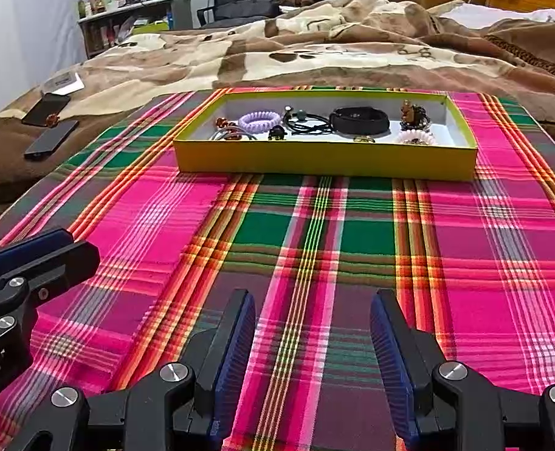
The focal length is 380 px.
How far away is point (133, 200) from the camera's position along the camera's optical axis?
324 millimetres

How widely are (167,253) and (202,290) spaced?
0.05 meters

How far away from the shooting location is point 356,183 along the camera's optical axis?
1.022 ft

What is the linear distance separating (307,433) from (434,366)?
3.74 inches

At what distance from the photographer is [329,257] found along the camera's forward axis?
242 mm

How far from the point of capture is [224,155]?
337 millimetres

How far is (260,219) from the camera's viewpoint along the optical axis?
284 millimetres

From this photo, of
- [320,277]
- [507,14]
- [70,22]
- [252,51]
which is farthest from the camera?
[70,22]

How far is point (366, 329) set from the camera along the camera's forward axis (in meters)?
0.19

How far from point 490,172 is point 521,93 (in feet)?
1.65

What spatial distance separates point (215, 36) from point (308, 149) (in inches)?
50.75

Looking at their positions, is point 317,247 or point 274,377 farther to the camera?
point 317,247

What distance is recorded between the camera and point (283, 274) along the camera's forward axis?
0.23m

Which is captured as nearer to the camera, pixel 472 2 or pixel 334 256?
pixel 334 256

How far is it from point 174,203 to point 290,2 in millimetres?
2471

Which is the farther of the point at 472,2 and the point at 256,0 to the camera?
the point at 256,0

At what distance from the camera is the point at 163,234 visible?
280 millimetres

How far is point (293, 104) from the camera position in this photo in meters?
0.44

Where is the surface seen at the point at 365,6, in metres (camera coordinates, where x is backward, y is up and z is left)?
(-1.319, 0.897, -0.349)

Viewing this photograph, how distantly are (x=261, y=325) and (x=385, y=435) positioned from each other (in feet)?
0.30

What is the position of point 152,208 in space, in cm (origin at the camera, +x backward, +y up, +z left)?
(-31.1, 1.4, 10.8)

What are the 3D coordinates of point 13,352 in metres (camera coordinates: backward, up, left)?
(-0.091, -0.040, 0.083)

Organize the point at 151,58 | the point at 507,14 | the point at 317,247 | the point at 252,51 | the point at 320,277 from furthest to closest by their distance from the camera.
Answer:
the point at 507,14 > the point at 151,58 > the point at 252,51 > the point at 317,247 > the point at 320,277
